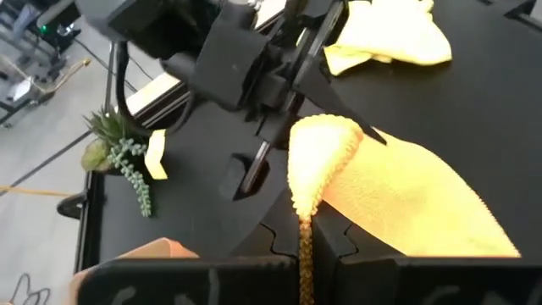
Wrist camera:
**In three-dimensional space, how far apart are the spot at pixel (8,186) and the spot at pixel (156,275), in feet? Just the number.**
12.7

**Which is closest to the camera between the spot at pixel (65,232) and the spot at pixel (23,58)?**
spot at pixel (65,232)

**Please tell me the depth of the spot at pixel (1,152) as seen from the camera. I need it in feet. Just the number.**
10.9

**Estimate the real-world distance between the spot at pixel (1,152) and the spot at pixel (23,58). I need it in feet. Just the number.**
4.5

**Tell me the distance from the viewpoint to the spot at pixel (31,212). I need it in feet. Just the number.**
7.8

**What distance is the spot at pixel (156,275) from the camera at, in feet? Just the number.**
0.1

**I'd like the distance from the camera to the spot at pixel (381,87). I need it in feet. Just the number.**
1.2

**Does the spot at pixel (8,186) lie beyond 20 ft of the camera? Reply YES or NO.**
NO

